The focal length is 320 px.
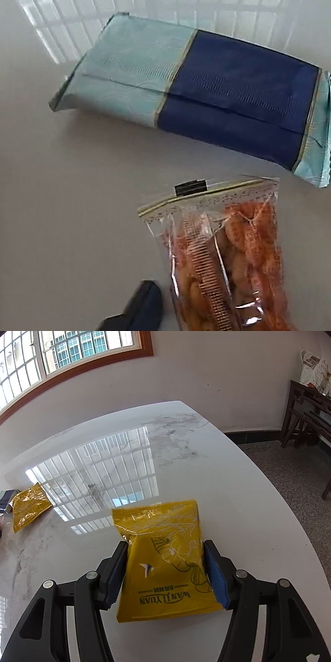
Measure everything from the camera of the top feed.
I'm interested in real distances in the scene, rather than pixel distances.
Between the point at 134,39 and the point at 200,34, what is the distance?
0.03 m

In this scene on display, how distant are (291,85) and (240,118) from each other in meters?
0.03

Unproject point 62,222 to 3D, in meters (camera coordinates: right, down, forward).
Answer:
(-0.046, 0.023, 0.136)

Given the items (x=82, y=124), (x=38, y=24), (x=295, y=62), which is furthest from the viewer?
(x=38, y=24)

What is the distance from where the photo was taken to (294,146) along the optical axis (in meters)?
0.12

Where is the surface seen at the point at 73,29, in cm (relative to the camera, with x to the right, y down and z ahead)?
(-5.8, -8.0, 17.5)

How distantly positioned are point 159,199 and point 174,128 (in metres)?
0.03

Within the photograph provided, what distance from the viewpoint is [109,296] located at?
0.403 ft

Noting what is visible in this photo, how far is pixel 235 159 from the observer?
0.444 feet

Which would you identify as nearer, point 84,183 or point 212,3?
point 84,183

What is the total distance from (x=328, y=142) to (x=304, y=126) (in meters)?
0.01

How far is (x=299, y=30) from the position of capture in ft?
0.51

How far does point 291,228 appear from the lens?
0.12 m

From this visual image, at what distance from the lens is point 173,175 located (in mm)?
136

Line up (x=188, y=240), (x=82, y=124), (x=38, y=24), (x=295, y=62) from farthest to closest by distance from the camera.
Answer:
(x=38, y=24) → (x=82, y=124) → (x=295, y=62) → (x=188, y=240)

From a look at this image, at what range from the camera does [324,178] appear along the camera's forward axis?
111mm

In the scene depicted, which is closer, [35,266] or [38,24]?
[35,266]

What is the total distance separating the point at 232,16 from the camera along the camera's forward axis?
0.16m

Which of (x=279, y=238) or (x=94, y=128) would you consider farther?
(x=94, y=128)

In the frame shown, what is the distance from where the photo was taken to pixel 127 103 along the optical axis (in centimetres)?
13.1

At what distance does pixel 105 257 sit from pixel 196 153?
0.06 metres

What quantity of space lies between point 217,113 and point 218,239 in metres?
0.05

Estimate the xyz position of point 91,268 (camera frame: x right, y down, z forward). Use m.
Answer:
(-0.032, 0.041, 0.128)
